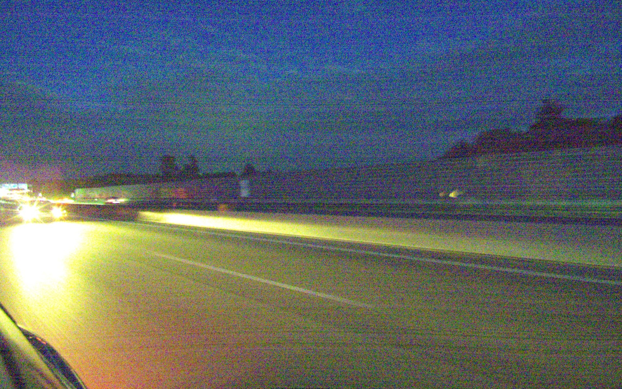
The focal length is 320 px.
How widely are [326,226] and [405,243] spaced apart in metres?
2.95

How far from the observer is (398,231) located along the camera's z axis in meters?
9.22

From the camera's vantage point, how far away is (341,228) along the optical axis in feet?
34.9

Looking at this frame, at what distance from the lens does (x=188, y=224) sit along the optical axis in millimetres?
17169

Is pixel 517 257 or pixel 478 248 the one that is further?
pixel 478 248

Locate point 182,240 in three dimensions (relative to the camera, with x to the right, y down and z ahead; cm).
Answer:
(-445, 166, 1166)

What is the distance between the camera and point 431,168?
27888 mm

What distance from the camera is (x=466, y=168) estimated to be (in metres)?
26.0

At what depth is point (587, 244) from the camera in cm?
654

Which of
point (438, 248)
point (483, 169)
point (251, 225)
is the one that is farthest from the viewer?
point (483, 169)

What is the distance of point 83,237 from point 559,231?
15775 millimetres

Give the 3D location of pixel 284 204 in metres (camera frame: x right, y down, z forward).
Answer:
(-2.63, 1.35, 40.03)

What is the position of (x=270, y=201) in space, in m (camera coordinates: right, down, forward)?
(-4.62, 1.06, 41.81)

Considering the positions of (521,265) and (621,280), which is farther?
(521,265)

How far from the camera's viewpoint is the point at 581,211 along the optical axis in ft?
69.4

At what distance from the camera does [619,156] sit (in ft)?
65.8

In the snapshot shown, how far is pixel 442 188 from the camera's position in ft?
89.6

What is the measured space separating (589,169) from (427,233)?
64.7 ft

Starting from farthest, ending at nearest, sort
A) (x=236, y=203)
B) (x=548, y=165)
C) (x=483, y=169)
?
(x=236, y=203) > (x=483, y=169) > (x=548, y=165)

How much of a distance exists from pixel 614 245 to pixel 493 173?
20.4 metres

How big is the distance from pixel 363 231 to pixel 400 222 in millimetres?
1280

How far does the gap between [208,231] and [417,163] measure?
67.2ft

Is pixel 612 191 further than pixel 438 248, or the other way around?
pixel 612 191
